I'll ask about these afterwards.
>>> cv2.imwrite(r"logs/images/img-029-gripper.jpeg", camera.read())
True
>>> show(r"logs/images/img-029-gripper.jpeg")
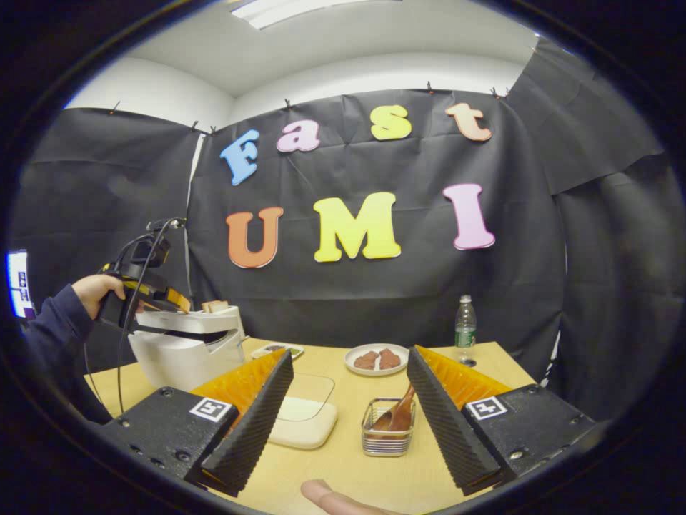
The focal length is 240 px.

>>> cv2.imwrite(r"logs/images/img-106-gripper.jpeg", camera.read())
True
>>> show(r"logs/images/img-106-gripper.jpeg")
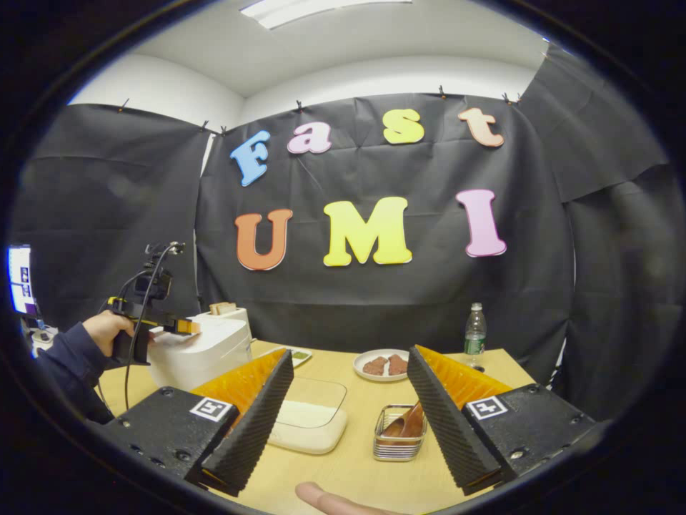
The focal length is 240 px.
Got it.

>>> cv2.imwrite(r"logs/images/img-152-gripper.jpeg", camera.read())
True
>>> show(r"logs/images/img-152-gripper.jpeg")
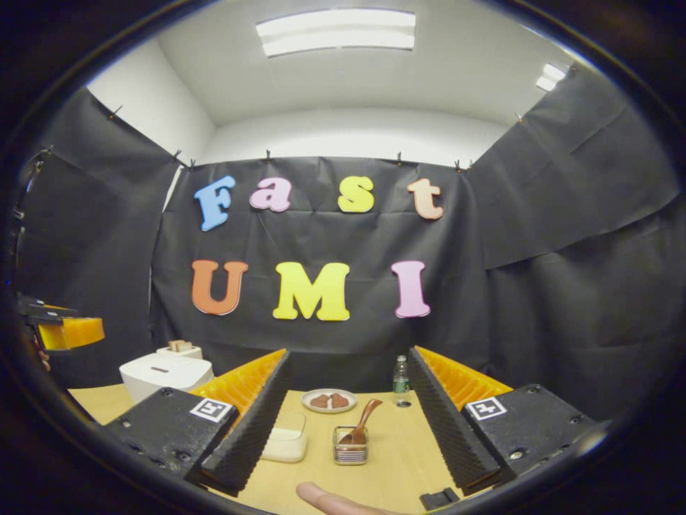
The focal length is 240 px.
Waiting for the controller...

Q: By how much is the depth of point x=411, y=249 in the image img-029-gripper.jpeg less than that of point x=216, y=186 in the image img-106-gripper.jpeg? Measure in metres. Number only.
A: 0.261
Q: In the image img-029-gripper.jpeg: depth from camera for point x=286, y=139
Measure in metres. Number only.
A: 1.022
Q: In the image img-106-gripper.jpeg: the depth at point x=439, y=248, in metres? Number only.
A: 0.821
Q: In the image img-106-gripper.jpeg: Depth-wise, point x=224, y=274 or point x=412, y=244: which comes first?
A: point x=412, y=244
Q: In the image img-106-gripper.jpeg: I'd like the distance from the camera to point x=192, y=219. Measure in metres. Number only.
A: 1.059
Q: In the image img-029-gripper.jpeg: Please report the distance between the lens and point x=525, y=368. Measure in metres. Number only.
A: 0.661
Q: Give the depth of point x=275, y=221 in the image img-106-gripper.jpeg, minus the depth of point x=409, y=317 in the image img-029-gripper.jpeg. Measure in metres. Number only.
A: 0.187
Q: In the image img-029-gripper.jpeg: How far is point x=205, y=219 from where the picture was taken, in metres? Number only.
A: 1.071
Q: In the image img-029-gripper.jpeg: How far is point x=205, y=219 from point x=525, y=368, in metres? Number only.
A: 1.831
